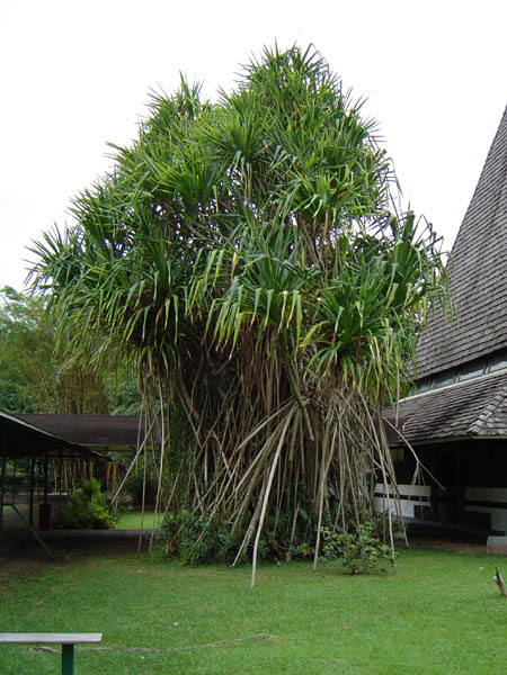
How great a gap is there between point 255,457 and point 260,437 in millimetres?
445

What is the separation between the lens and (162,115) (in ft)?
37.3

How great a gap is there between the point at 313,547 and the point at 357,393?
2.25 m

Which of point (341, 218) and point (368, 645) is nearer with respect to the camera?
point (368, 645)

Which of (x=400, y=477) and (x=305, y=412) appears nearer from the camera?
(x=305, y=412)

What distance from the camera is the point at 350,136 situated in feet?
33.7

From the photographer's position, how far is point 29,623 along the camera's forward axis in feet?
19.4

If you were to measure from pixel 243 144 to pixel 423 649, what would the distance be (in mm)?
6808

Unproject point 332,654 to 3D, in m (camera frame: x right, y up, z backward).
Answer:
(0.55, -2.22, -4.91)

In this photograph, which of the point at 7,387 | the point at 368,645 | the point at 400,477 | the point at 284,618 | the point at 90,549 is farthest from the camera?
the point at 7,387

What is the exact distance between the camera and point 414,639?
5211 mm

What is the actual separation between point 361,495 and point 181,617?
4.71 metres

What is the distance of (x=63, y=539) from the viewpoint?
13367 millimetres

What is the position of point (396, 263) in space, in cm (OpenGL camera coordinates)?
(172, 89, -848)

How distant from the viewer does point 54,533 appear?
14.6 metres

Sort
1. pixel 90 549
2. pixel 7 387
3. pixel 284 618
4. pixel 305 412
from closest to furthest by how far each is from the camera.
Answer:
pixel 284 618 → pixel 305 412 → pixel 90 549 → pixel 7 387

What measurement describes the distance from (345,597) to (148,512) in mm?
15507

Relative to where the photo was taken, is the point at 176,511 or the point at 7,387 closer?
the point at 176,511

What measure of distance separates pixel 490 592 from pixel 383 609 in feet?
3.75

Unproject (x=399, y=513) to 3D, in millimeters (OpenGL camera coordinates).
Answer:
(1987, -2401, -9562)

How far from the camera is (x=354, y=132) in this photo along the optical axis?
1027cm

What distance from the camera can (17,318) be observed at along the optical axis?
74.1ft

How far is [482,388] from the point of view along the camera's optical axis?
446 inches
